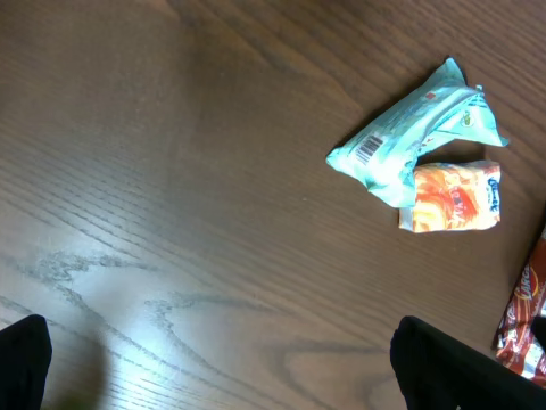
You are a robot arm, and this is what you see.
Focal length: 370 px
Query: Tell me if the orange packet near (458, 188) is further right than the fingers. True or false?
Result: true
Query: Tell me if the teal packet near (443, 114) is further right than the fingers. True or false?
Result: true
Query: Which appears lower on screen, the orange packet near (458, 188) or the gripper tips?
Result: The gripper tips are lower in the image.
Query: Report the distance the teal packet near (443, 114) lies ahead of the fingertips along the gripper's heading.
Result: 19.2 centimetres along the approach axis.
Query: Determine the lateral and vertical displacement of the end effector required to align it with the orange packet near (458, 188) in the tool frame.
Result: It's 18.9 centimetres right and 4.3 centimetres down in the gripper's frame.
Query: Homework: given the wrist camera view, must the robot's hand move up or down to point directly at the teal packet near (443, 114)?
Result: Up, as the camera sees it.
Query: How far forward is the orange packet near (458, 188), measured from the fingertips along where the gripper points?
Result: 19.6 centimetres forward.
